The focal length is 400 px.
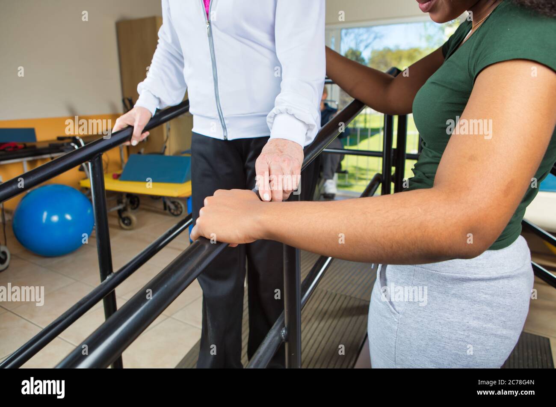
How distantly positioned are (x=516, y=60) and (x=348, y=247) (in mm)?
337

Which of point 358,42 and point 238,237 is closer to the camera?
point 238,237

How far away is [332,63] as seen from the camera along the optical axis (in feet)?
4.24

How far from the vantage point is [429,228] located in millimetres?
523

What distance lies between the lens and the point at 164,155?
5062 millimetres

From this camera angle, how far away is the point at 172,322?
2541 mm

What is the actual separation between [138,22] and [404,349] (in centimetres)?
600

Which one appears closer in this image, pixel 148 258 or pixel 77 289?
pixel 148 258

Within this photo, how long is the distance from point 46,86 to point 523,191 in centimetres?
572

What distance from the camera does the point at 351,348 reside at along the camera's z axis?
1875 mm

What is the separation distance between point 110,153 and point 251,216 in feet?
18.9

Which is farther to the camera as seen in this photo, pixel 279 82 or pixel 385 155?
pixel 385 155

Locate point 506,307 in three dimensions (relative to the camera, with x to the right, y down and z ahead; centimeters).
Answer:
(45, 20, 79)

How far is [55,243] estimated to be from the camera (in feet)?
11.4

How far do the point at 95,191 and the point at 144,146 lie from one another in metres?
5.07

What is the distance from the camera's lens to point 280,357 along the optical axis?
136 cm

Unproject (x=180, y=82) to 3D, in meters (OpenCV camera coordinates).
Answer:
(-0.34, -0.43, 1.42)

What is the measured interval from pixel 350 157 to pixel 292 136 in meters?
6.06

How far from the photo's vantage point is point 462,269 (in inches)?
31.0

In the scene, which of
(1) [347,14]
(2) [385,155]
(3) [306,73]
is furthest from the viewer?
(1) [347,14]

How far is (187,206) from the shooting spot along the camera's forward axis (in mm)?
4629

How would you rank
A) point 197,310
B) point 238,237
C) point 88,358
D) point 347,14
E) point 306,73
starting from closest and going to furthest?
point 88,358 → point 238,237 → point 306,73 → point 197,310 → point 347,14

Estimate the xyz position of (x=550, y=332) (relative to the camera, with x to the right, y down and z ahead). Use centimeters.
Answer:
(154, 73, 227)
